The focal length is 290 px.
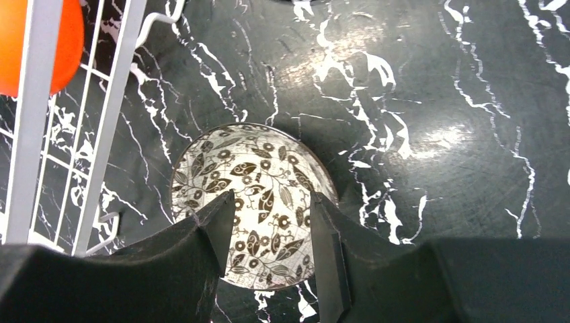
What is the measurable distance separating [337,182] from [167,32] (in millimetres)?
183

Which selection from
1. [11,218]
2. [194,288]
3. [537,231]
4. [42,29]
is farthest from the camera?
[537,231]

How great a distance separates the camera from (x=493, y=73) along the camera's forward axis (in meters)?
0.19

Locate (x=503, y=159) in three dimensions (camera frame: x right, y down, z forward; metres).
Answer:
(0.150, -0.004, 0.199)

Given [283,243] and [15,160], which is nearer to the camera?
[15,160]

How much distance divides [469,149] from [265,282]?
0.17 meters

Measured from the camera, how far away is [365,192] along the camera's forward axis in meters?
0.23

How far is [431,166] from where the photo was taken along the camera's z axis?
0.21 m

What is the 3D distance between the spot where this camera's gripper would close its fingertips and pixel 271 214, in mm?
92

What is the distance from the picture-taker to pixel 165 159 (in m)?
0.26

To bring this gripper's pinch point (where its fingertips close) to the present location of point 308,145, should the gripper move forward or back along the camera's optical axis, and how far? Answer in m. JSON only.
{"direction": "forward", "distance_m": 0.079}

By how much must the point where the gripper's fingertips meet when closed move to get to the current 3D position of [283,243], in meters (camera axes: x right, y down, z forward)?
(0.006, 0.045, 0.081)

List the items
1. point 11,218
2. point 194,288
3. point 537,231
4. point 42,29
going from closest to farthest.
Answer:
point 194,288
point 42,29
point 11,218
point 537,231

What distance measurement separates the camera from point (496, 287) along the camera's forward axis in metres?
0.03

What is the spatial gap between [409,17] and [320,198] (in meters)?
0.15

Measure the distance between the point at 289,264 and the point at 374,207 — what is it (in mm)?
79

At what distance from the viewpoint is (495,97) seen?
192mm

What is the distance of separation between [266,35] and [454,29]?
12.8 cm

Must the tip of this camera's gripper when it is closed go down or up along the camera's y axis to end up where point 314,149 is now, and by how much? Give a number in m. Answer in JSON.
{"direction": "up", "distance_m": 0.029}

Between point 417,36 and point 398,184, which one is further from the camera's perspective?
point 398,184

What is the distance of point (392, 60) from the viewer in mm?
201

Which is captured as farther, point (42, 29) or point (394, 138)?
point (394, 138)

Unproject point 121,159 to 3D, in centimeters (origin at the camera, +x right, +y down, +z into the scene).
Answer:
(-15.5, -0.4, 27.5)

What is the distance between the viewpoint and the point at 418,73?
0.20 metres

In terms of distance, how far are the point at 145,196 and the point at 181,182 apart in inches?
3.16

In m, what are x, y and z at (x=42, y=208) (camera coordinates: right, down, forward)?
(-0.266, 0.049, 0.316)

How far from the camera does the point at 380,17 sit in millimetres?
196
